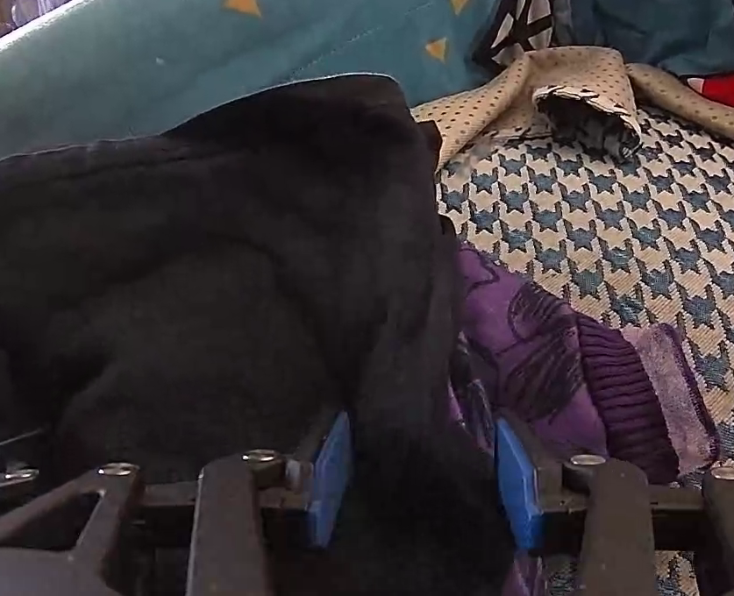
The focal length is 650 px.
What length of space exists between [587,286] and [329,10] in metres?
0.23

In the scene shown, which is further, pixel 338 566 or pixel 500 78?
pixel 500 78

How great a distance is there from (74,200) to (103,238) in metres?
0.02

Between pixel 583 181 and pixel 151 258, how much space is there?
23.7 centimetres

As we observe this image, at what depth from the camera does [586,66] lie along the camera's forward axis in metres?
0.41

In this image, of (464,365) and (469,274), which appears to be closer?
(464,365)

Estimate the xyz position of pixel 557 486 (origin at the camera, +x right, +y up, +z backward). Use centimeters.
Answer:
(2.8, -2.9, -9.3)

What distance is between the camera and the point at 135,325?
0.21 m

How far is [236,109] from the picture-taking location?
239 millimetres

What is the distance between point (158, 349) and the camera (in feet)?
0.66

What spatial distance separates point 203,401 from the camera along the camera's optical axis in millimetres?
190

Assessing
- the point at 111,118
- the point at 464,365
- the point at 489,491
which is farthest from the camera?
the point at 111,118

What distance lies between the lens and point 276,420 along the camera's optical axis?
0.19 meters

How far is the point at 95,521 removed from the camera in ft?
0.25

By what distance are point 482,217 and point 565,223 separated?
45mm

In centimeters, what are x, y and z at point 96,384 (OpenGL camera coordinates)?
(-8.6, -2.8, -19.5)

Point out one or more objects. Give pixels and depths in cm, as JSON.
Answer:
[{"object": "black garment", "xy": [206, 280], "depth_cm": 21.9}, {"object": "purple garment", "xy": [557, 358], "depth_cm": 20.8}]

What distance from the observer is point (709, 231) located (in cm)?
29.3
